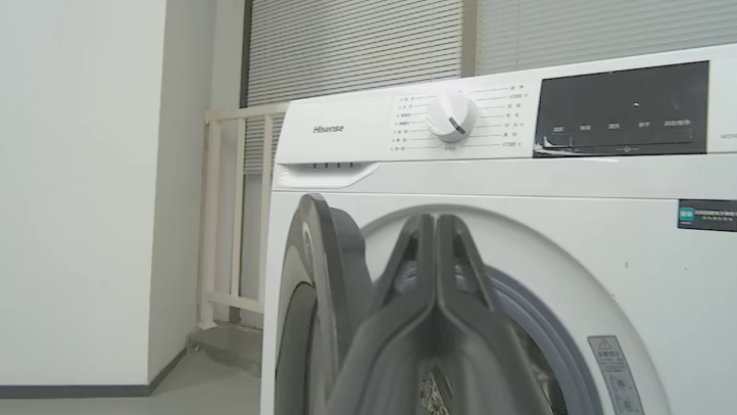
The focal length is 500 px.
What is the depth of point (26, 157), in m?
1.54
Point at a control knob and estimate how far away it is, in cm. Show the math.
Position in the image: (450, 117)
Opposite edges: (436, 136), (469, 97)
Size in pixels = √((469 − 436)² + (136 − 97)²) = 51 px
Actual size ≈ 5.4 cm
Depth = focal length × actual size ÷ size in pixels = 500 × 5.4 ÷ 51 = 52.9 cm
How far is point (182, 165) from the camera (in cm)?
181.3
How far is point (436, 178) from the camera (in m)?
0.53
